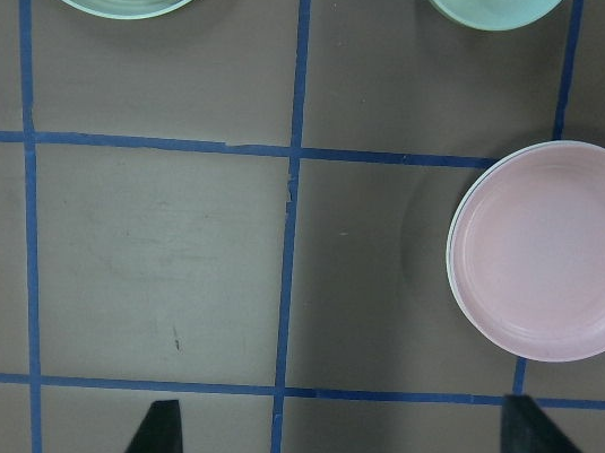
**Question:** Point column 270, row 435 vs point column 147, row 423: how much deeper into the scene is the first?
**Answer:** 41.2cm farther.

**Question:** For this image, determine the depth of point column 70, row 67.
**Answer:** That's 46.7cm.

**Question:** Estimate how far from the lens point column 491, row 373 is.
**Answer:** Around 53.8cm.

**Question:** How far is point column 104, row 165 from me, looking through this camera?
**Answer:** The depth is 48.5cm.

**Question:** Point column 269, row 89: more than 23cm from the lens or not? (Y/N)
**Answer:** Y

